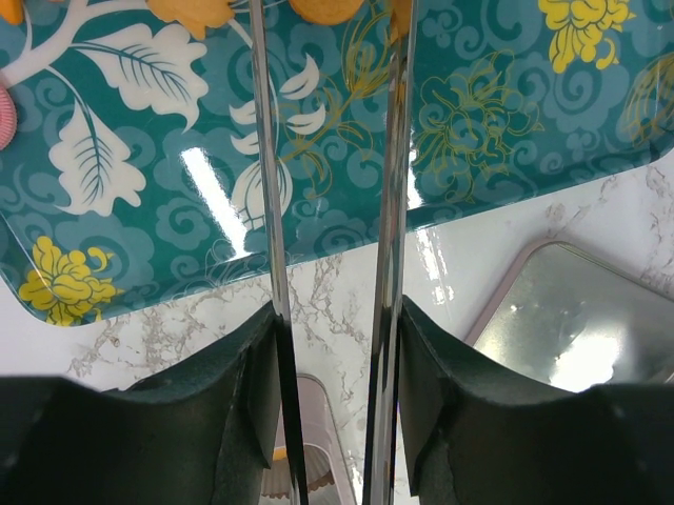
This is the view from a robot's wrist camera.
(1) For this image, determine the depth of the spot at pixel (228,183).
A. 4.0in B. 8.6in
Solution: B
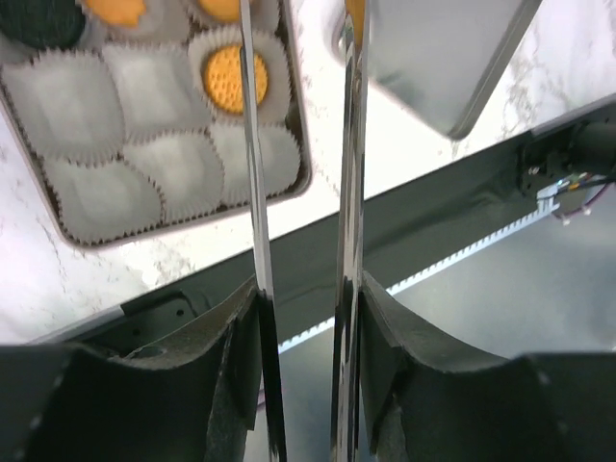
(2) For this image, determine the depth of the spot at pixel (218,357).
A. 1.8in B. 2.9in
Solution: B
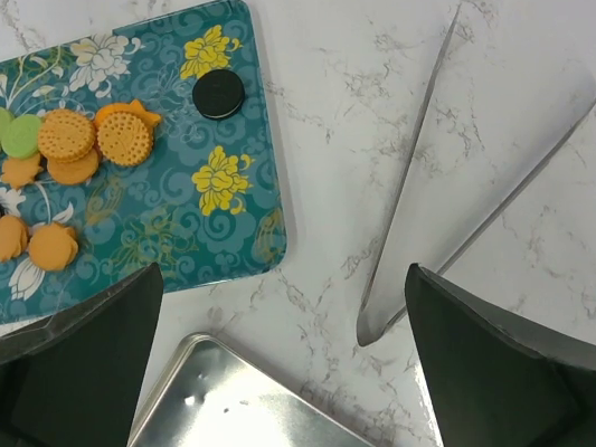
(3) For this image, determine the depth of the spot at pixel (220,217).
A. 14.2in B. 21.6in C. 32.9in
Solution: A
